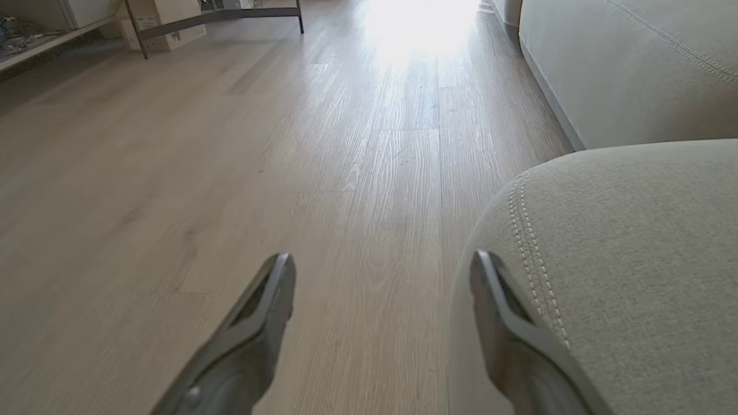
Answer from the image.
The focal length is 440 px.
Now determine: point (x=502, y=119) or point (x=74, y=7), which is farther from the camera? Point (x=74, y=7)
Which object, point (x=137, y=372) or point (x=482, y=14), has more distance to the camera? Point (x=482, y=14)
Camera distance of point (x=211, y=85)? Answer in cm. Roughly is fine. 164 centimeters
